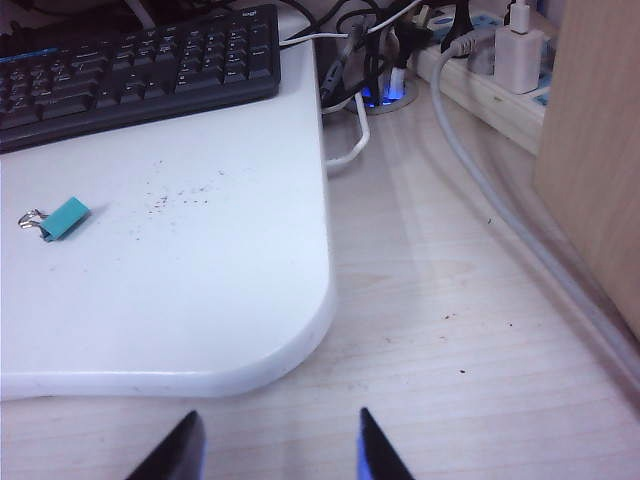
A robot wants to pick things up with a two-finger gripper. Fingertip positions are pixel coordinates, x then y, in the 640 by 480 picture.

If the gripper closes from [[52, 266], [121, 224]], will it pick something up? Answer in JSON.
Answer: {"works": false, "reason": "misses"}

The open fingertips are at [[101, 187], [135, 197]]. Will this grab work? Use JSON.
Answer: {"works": false, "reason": "misses"}

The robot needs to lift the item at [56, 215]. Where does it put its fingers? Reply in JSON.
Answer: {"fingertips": [[18, 259], [113, 195]]}

